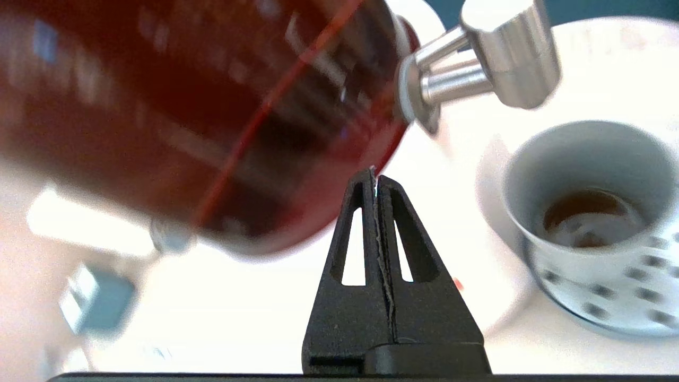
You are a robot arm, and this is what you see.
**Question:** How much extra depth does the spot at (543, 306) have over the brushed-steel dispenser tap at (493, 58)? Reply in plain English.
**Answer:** About 16.1 cm further away.

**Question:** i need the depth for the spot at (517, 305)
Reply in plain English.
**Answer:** Close to 31.1 cm.

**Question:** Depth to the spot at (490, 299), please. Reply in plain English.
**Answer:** Looks like 29.4 cm.

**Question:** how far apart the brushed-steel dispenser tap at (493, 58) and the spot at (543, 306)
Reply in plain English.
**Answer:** Just about 25.0 cm.

